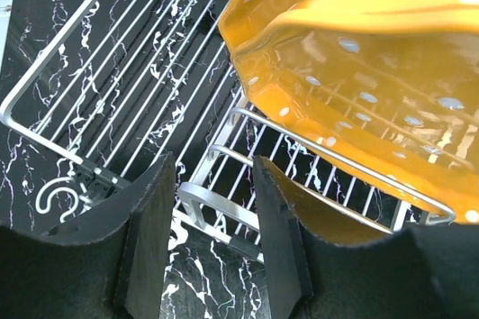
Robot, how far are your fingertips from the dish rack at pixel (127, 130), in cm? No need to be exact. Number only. 33
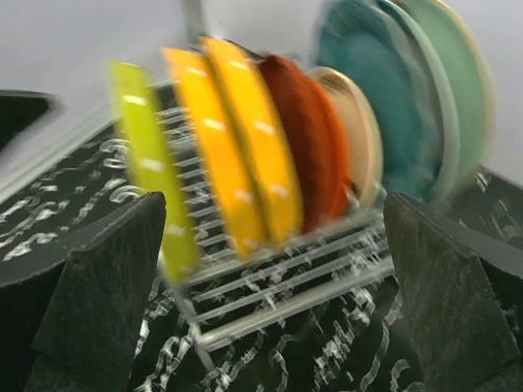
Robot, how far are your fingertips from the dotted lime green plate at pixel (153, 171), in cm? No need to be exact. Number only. 14
